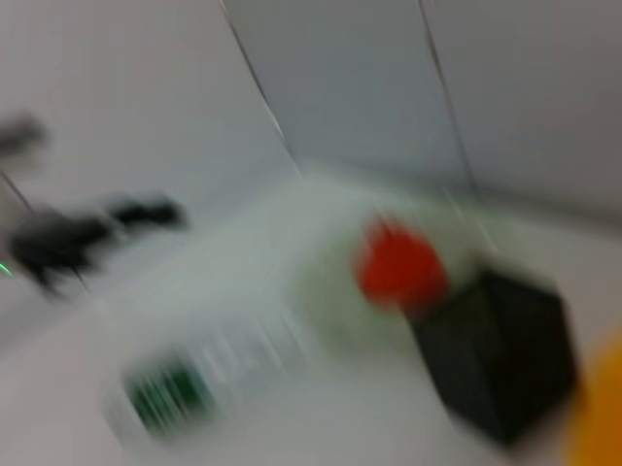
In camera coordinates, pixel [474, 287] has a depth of 42.1 cm.
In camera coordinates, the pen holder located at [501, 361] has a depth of 37.6 cm.
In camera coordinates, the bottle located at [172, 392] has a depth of 55.1 cm.
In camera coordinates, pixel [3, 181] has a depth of 83.9 cm.
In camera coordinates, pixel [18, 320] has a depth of 81.9 cm.
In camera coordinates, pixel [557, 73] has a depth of 54.0 cm.
